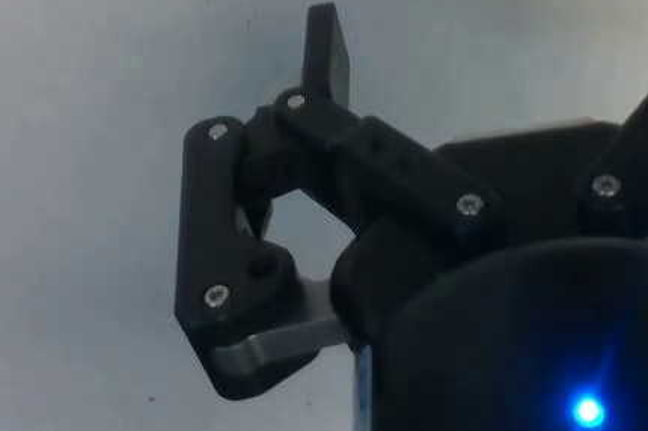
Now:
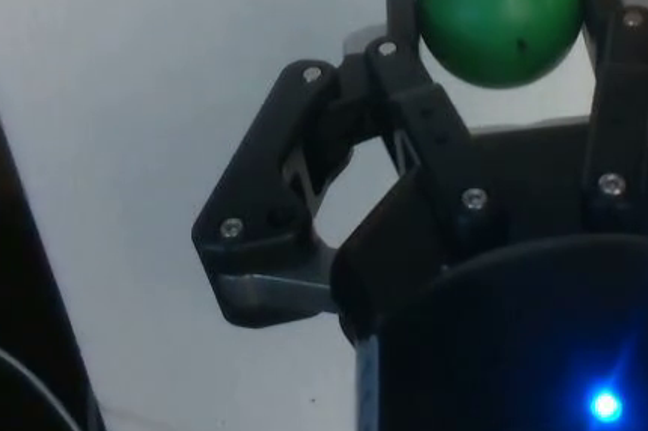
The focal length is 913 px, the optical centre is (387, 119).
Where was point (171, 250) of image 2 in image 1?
out of view
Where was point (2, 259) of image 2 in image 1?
out of view
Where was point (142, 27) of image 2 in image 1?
out of view
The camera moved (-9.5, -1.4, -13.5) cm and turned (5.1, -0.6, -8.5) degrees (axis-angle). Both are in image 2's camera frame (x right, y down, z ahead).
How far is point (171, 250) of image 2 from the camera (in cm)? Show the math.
Match in image 1: out of view, so can't triangulate
Depth by eye ≈ 55.6 cm
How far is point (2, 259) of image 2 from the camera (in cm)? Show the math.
Match in image 1: out of view, so can't triangulate
Depth by eye ≈ 69.3 cm
